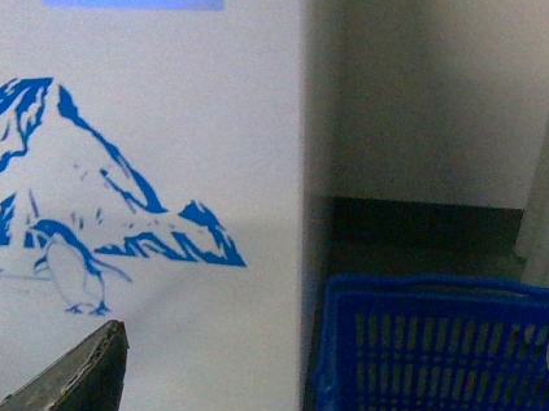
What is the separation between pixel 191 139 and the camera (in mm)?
299

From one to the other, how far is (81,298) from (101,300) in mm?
15

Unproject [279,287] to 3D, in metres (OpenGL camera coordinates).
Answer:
(0.004, -0.054, -0.340)

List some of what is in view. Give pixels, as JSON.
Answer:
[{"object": "basket", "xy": [447, 292]}]

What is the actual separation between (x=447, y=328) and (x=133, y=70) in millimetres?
486

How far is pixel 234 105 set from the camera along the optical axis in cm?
28.7

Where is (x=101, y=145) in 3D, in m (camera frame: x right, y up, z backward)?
(-0.101, 0.035, -0.308)

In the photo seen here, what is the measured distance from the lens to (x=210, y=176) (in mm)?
309

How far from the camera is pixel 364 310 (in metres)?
0.605

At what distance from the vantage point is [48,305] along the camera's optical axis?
37.2cm

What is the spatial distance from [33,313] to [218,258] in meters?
0.152

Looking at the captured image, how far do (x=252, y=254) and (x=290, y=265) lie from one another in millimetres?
25

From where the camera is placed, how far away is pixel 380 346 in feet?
2.070

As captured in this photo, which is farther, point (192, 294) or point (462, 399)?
point (462, 399)

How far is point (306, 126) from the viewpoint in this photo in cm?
30.8

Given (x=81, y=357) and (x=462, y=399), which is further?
(x=462, y=399)

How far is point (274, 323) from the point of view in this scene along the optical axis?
359 mm
